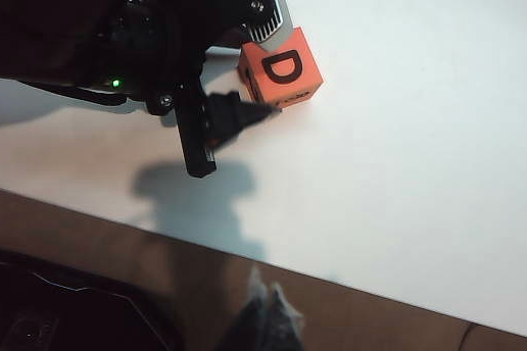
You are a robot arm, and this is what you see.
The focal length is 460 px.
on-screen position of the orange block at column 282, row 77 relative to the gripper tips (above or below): above
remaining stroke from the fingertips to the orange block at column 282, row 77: 26.8 centimeters
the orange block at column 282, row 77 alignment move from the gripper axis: 1.9 centimeters left and 8.0 centimeters down
